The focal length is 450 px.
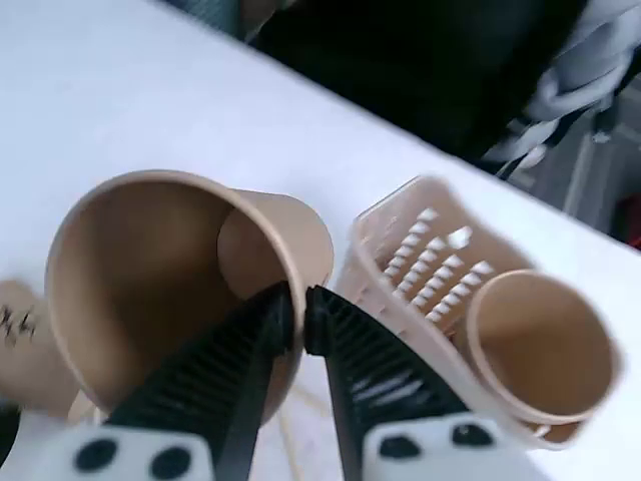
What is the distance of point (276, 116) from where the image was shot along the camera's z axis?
514 mm

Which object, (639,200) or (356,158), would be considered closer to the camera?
(356,158)

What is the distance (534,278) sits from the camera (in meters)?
0.24

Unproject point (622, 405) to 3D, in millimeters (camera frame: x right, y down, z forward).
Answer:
(255, 142, 376)

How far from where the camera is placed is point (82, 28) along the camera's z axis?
553 mm

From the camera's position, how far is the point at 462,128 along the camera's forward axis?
0.69 m

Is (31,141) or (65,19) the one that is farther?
(65,19)

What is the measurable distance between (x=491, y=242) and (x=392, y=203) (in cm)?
6.1

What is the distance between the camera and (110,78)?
514 millimetres

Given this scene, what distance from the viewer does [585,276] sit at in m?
0.44

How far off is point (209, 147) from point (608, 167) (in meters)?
1.60

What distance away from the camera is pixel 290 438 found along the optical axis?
331 millimetres

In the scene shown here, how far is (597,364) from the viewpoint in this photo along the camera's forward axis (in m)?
0.22

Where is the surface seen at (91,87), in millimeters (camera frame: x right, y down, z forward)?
(-246, -161, 504)

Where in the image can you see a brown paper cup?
(151,272)

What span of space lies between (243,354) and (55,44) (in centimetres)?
57.3

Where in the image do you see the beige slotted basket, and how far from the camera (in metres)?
(401, 252), 0.324 metres

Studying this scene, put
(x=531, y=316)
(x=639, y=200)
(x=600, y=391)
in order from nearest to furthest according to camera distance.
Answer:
(x=600, y=391), (x=531, y=316), (x=639, y=200)

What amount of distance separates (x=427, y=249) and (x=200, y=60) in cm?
38.8
